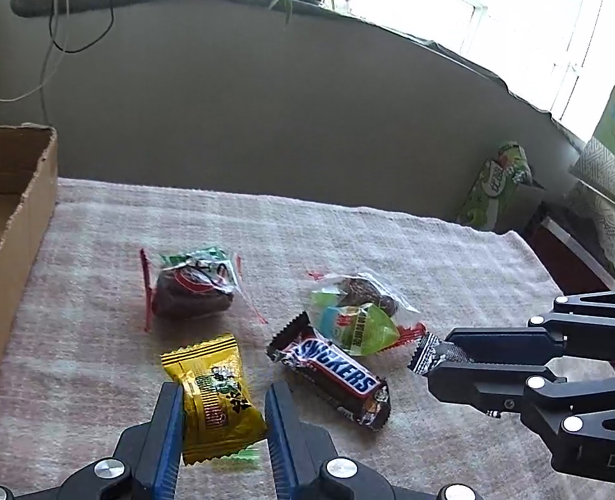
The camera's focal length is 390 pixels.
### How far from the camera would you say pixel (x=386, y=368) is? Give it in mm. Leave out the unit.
253

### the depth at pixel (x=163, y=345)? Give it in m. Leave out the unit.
0.208

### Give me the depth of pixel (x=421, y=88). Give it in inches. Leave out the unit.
30.6

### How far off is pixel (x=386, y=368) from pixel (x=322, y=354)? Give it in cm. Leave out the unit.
6.0

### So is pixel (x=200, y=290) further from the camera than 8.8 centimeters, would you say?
Yes.

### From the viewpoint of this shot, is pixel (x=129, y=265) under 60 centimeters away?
Yes.

